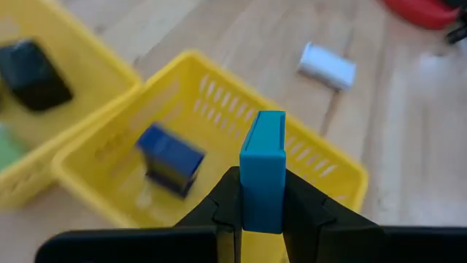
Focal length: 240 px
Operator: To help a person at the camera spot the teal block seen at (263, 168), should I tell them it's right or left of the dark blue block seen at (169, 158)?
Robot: right
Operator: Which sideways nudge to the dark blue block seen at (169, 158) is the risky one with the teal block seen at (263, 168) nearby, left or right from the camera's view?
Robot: right
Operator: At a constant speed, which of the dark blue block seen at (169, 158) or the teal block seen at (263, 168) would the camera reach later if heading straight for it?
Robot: the dark blue block
